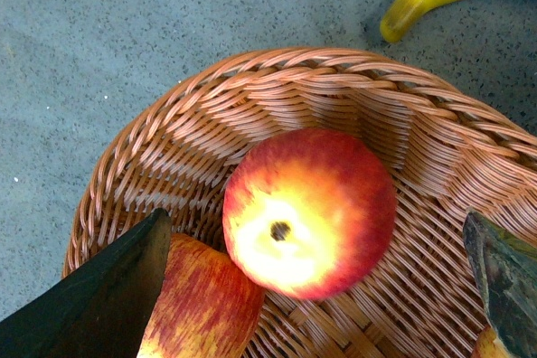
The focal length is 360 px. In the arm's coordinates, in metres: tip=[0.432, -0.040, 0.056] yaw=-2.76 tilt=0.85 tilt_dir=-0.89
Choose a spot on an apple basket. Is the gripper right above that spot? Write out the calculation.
Apple basket: at (455, 155)
Spot straight below the gripper: (332, 228)
Offset right in the image ≈ 0.049 m
Offset up in the image ≈ 0.032 m
Image right, in the arm's axes = (cos(yaw), sin(yaw)) = (cos(-2.76), sin(-2.76)) = (-0.928, -0.372)
Image up, in the arm's axes = (-sin(yaw), cos(yaw)) = (0.372, -0.928)
Move = offset right * image right + offset up * image up = 0.049 * (-0.928, -0.372) + 0.032 * (0.372, -0.928) = (-0.034, -0.048) m
New position = tip + move = (0.432, -0.040) + (-0.034, -0.048) = (0.398, -0.088) m
Distance to move = sqrt((-0.034)^2 + (-0.048)^2) = 0.059 m
Lined up (within 0.02 m)? 0.059 >= 0.02, so no
